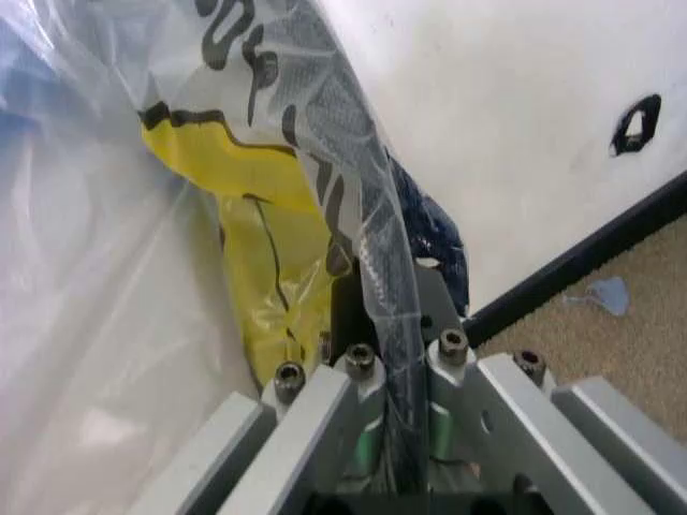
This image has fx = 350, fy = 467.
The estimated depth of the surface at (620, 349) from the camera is 0.438 meters.
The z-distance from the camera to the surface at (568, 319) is 0.492 meters.
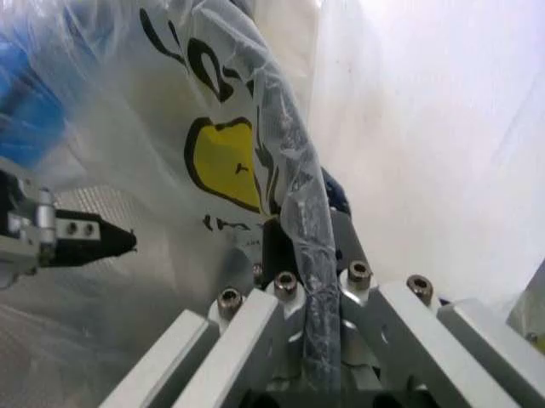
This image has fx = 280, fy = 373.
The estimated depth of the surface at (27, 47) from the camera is 0.144 meters.
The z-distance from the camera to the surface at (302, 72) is 0.302 meters.
